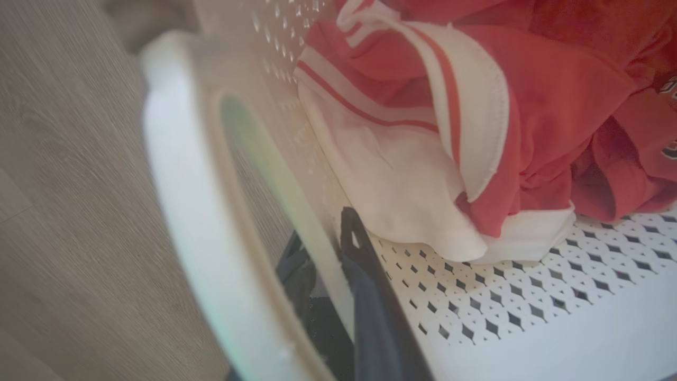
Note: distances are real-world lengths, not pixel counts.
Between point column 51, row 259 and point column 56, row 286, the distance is 4.4cm.
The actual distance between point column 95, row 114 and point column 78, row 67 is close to 5.1cm.
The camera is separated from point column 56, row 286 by 34.0cm.
